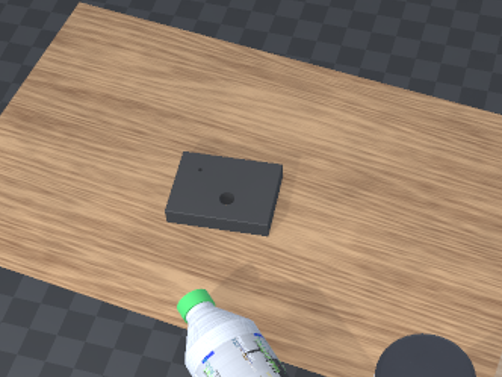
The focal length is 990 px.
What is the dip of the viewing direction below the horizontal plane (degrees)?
53°.
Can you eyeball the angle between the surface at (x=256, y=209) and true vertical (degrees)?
90°.
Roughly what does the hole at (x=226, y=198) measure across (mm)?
14 mm.
